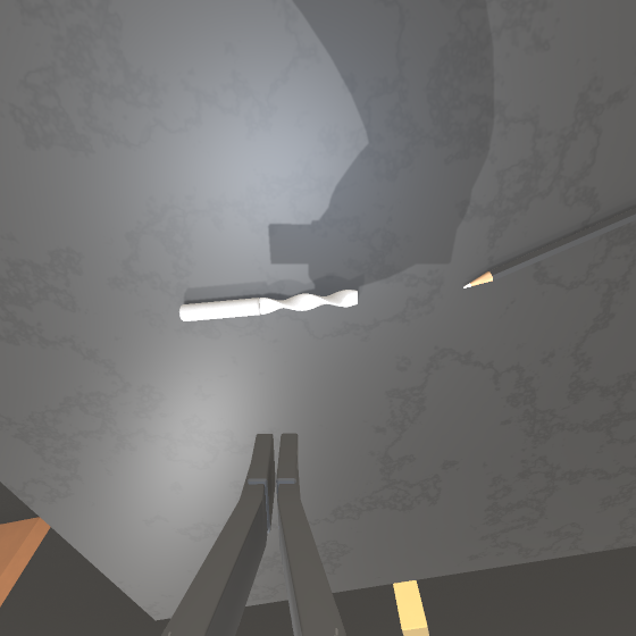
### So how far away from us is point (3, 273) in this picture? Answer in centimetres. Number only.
20.3

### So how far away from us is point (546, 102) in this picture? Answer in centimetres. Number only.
16.9

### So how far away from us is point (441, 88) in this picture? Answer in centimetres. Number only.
16.5

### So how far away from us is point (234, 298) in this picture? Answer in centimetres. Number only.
21.6

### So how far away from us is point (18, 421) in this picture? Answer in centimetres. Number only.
26.0

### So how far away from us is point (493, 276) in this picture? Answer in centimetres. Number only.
20.7

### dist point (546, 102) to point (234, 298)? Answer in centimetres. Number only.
19.5

